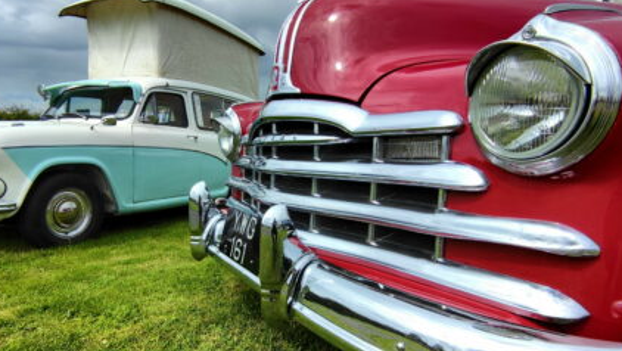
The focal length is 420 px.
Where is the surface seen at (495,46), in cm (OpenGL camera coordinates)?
(44, 31, -108)

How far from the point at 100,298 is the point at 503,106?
2314mm

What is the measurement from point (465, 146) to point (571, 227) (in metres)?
0.34

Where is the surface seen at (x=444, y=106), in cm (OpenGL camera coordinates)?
(39, 20, -131)

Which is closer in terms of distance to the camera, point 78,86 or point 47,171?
point 47,171

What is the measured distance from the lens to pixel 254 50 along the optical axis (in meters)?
7.56

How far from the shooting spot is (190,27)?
5.73 metres

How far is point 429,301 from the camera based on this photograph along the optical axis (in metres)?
1.17

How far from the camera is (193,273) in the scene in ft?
9.37

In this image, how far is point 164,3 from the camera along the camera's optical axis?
5210 mm

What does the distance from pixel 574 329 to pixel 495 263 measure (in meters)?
0.23

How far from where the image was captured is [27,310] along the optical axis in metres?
2.20

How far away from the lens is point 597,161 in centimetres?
101

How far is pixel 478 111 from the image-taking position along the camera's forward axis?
3.86 ft

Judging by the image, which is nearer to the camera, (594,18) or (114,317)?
(594,18)

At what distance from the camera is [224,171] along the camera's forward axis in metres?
5.03

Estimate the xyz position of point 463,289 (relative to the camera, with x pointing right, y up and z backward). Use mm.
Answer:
(417, -316, -1186)

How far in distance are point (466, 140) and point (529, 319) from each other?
0.49 meters

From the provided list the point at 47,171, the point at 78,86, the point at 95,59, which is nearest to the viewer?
the point at 47,171

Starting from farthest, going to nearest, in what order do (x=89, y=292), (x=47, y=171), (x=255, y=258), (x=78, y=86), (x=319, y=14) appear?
(x=78, y=86) > (x=47, y=171) > (x=89, y=292) > (x=319, y=14) > (x=255, y=258)

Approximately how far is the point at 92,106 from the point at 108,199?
3.55 feet

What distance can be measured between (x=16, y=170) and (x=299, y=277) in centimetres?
294

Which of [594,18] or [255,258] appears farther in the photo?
[255,258]
